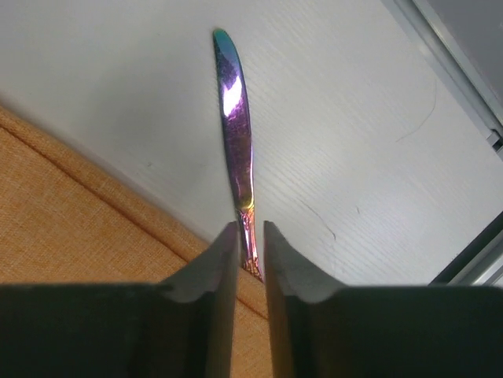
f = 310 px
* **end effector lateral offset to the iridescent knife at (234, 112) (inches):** 0.5 to the left
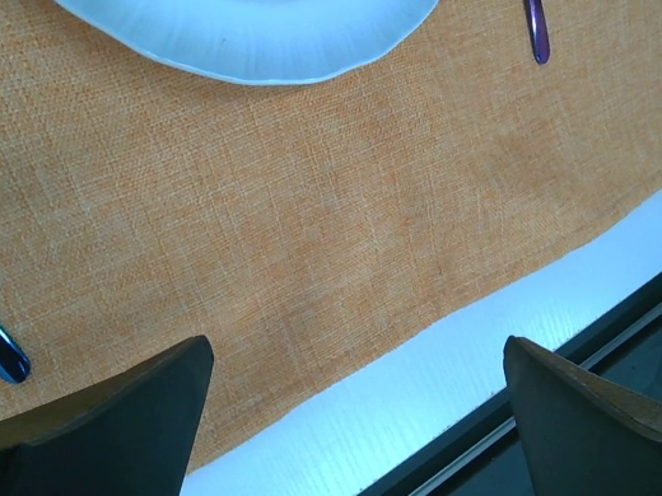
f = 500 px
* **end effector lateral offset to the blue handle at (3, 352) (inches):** 5.5 to the left
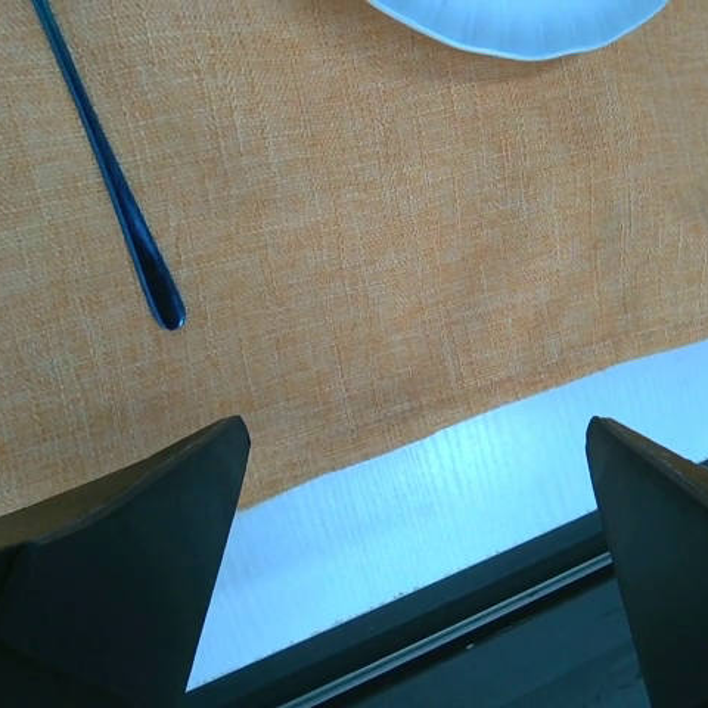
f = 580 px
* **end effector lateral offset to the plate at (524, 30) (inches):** 1.6 to the right
